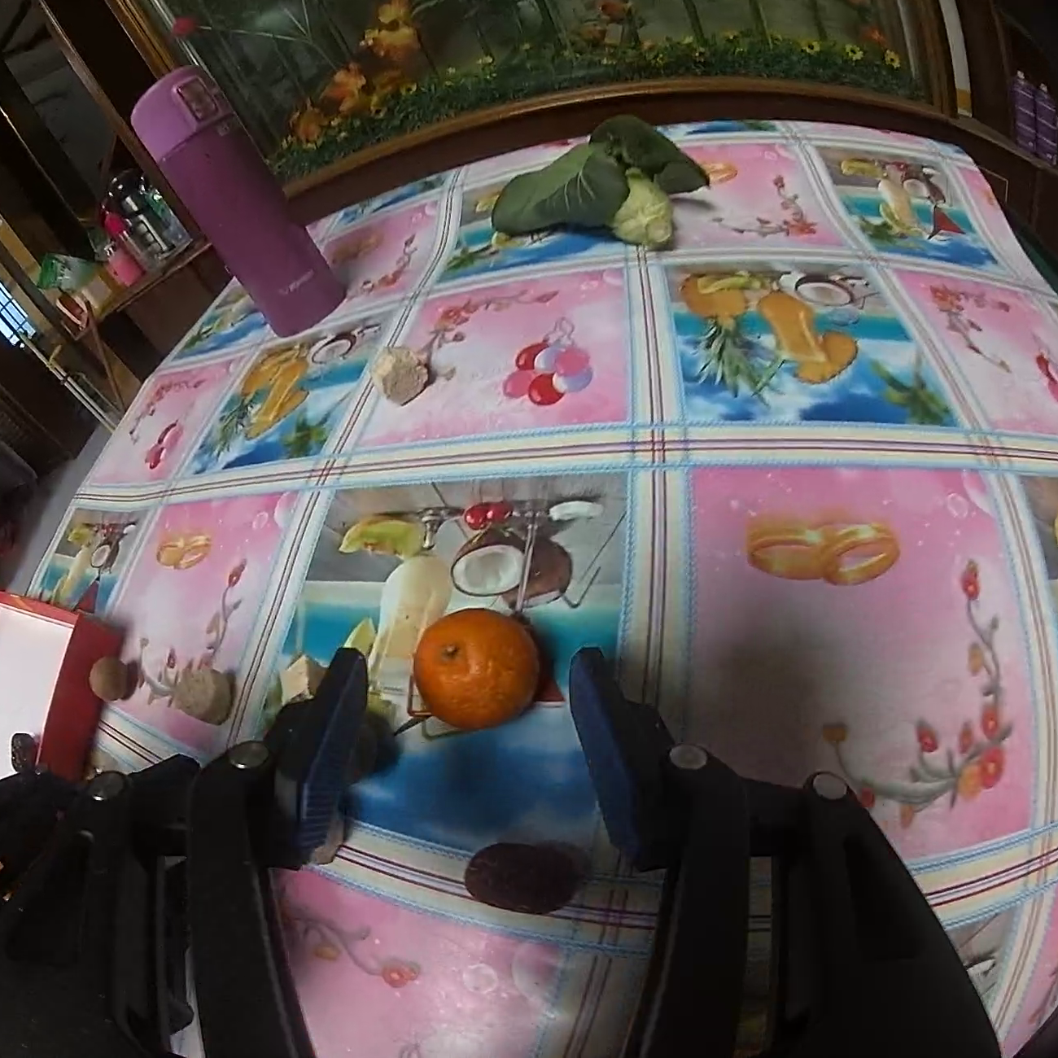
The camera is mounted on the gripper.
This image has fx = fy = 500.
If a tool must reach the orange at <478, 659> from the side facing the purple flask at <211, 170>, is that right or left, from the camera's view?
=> left
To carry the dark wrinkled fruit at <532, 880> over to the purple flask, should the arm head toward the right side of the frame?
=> no
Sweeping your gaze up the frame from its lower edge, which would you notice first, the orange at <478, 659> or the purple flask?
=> the orange
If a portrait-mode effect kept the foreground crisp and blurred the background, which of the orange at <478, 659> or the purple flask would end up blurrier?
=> the purple flask
